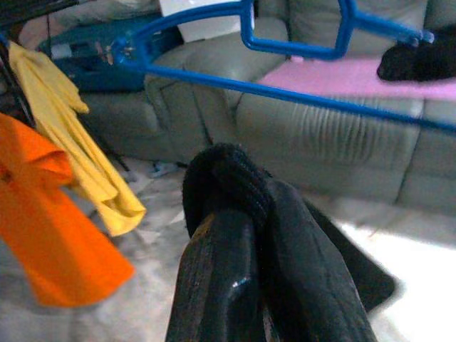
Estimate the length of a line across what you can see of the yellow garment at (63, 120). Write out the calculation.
Actual size ≈ 55.4 cm
Edge pixels: (22, 47), (126, 231)
Apparent size = √((126 − 22)² + (231 − 47)²) = 211 px
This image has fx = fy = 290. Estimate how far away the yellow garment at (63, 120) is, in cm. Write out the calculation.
Depth = focal length × actual size ÷ apparent size = 290 × 55.4 ÷ 211 = 76.1 cm
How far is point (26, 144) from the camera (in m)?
0.541
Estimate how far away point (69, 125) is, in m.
0.750
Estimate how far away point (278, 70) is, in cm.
105.8
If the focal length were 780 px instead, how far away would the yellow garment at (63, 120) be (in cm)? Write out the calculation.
Depth = focal length × actual size ÷ apparent size = 780 × 55.4 ÷ 211 = 204.8 cm
